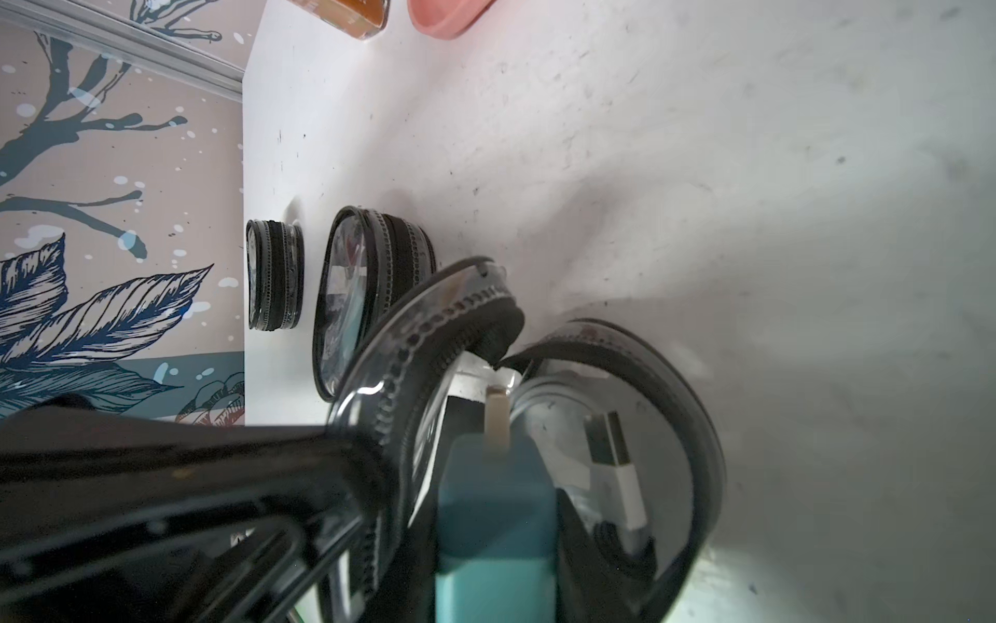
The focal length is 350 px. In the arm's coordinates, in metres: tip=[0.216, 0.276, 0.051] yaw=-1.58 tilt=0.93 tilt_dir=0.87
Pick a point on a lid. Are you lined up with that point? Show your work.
Lid: pixel (415, 334)
Where the gripper would land if lowered straight down: (496, 507)
Offset right in the image ≈ 0.011 m, after correcting for the viewing angle (in raw pixels, the point is left of the landing spot)
Offset up in the image ≈ 0.044 m
Image right, in the arm's axes = (cos(yaw), sin(yaw)) = (cos(-1.58), sin(-1.58)) = (-0.009, -1.000)
Image up, in the arm's axes = (-sin(yaw), cos(yaw)) = (1.000, -0.009)
Move = offset right × image right + offset up × image up = 0.011 × (-0.009, -1.000) + 0.044 × (1.000, -0.009) = (0.044, -0.011) m
Goal = tip + move = (0.216, 0.276) + (0.044, -0.011) = (0.260, 0.265) m
Length of the move = √(0.044² + (-0.011)²) = 0.045 m
Lined up (within 0.02 m)? 0.045 ≥ 0.02, so no
